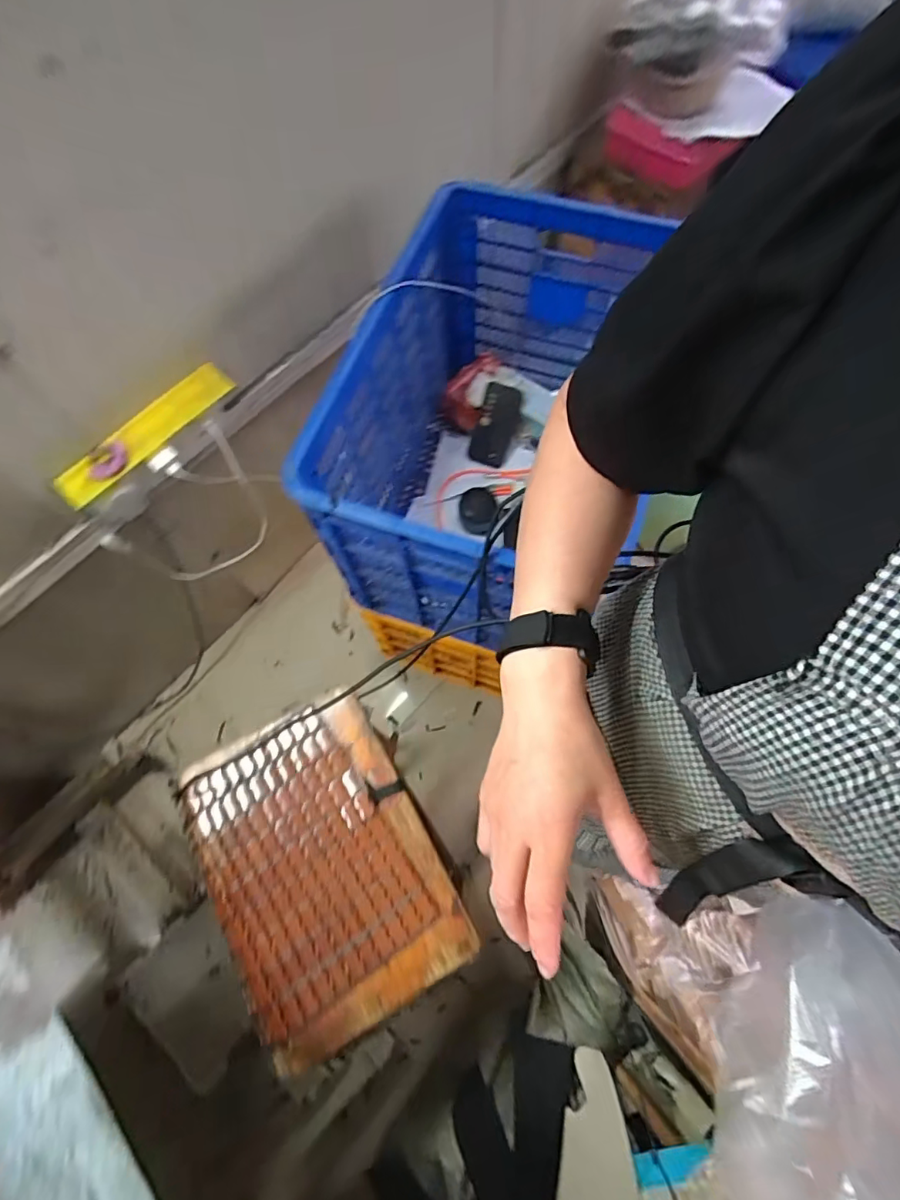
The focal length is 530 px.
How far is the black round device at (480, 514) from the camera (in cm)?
98.1
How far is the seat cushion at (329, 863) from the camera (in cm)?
60.9
